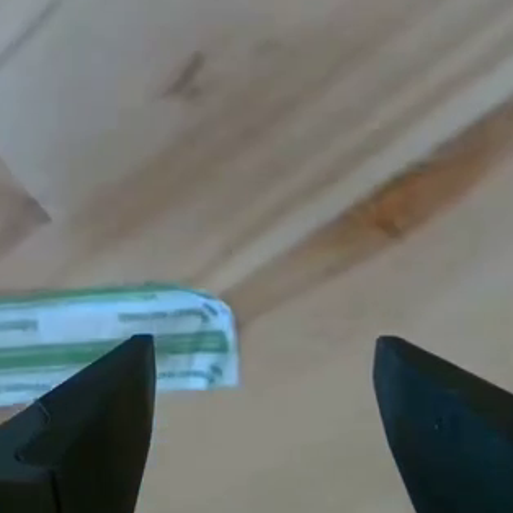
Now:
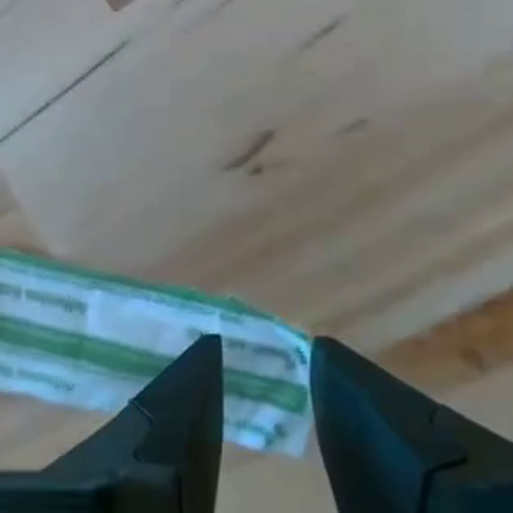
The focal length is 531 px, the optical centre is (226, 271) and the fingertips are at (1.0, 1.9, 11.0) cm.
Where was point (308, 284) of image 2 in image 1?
[250, 182]
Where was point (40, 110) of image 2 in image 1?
out of view
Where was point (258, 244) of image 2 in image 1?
[203, 155]
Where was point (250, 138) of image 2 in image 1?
[182, 65]
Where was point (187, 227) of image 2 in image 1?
[140, 150]
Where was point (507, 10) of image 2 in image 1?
out of view
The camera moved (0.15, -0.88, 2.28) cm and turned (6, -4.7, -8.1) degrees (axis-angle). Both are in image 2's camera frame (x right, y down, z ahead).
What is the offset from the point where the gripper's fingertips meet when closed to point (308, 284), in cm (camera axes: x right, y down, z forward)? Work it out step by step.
Match in image 1: (250, 182)
Lens distortion: small
With the camera's turn undone = (250, 182) rotated by (-6, 4.7, 8.1) degrees = (302, 245)
Shift in y = 245 - 284 = -39 px
Pixels from centre = 245 - 271 = -26 px
Depth = (focal length * move down - pixels from centre * move ahead) / shift = (531 * (-0.88) - (-26) * 2.28) / (-39) = (-467.28 - (-59.28)) / (-39) = -408 / (-39) = 10.5 cm
Right of the camera = (x - centre x) * depth / focal length = (308 - 226) * 10.5 / 531 = 1.6 cm
Down from the camera = (y - centre y) * depth / focal length = (284 - 271) * 10.5 / 531 = 0.3 cm
Offset = (right, down, depth) - fingertips = (1.6, 0.3, 10.5) - (1.0, 1.9, 11.0) = (0.6, -1.6, -0.5) cm
Is that point where the fingertips would close? maybe
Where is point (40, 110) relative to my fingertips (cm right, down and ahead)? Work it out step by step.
Match in image 1: out of view, so can't triangulate
Depth by eye: about 10.6 cm
Right of the camera = (x - centre x) * depth / focal length = (40 - 226) * 10.6 / 531 = -3.7 cm
Down from the camera = (y - centre y) * depth / focal length = (110 - 271) * 10.6 / 531 = -3.2 cm
Offset = (right, down, depth) - fingertips = (-3.7, -3.2, 10.6) - (1.0, 1.9, 11.0) = (-4.7, -5.1, -0.4) cm
Is that point where the fingertips would close? no
